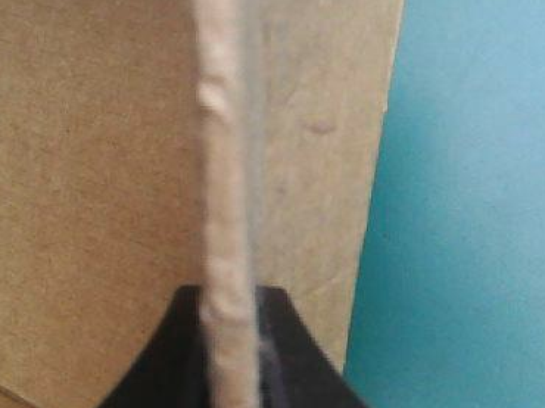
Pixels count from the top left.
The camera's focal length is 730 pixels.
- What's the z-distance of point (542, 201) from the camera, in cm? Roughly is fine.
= 29
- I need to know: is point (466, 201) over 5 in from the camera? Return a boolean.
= true
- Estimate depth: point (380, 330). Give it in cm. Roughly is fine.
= 30
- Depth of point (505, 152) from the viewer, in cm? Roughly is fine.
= 29
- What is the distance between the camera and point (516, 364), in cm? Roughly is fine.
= 29
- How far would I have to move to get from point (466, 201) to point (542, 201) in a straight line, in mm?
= 28
